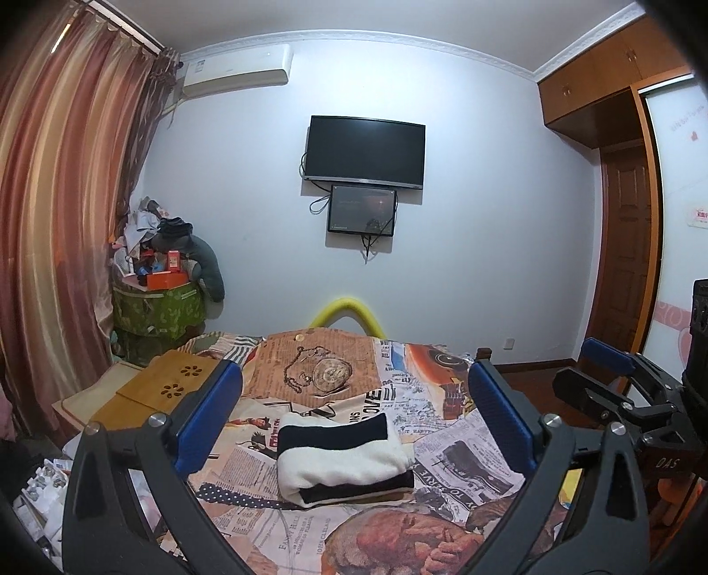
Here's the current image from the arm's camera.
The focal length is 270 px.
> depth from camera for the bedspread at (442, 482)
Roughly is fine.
Roughly 0.37m.
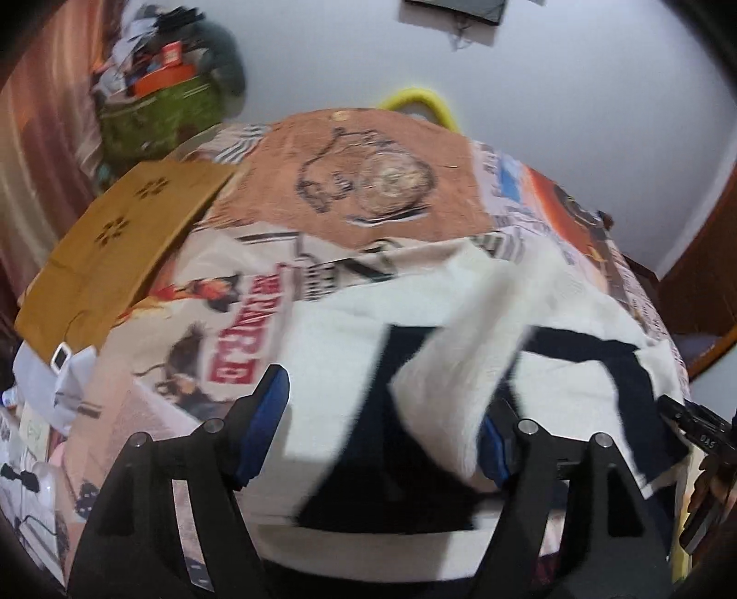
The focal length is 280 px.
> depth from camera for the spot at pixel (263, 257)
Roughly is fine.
Roughly 0.31m.
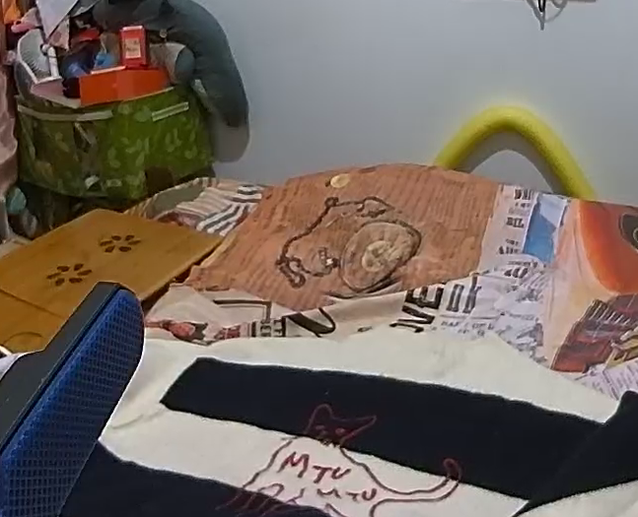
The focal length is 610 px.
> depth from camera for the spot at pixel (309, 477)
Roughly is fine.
Roughly 0.44m.
